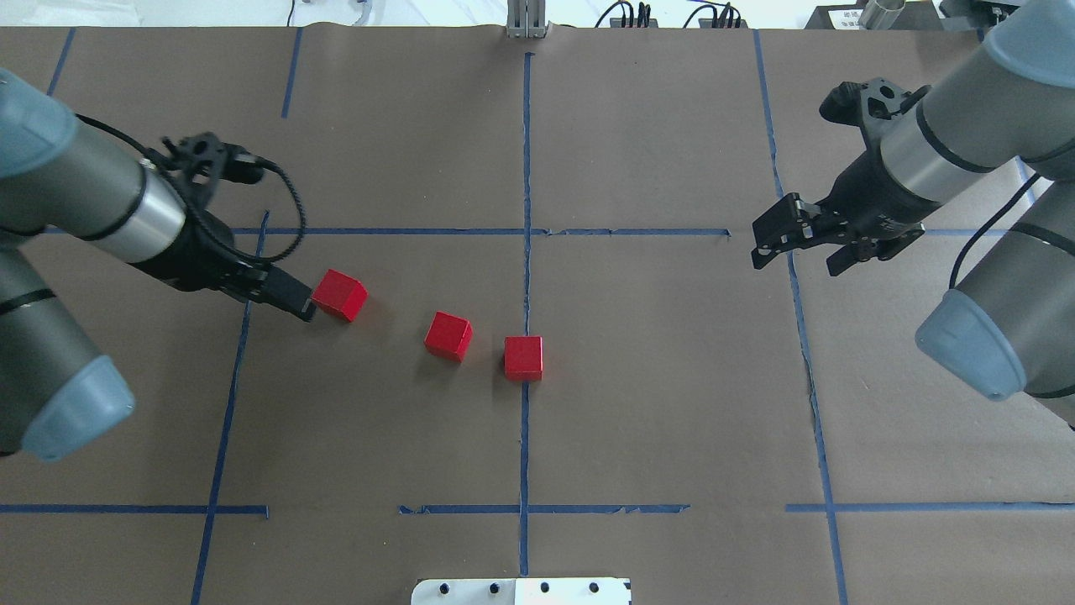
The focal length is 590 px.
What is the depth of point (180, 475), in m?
0.764
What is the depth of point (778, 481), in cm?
77.1
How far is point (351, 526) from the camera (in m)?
0.745
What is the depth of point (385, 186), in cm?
92.6
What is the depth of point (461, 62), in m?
1.020
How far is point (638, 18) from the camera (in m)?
1.116
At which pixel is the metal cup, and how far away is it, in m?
(876, 14), 1.078 m
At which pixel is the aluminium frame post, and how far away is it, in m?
(525, 18), 0.990 m
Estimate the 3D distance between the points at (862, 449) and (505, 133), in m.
0.705
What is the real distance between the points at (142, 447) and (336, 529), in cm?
28.9
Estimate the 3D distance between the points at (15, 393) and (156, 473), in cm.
41.6
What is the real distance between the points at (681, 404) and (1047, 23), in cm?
55.9
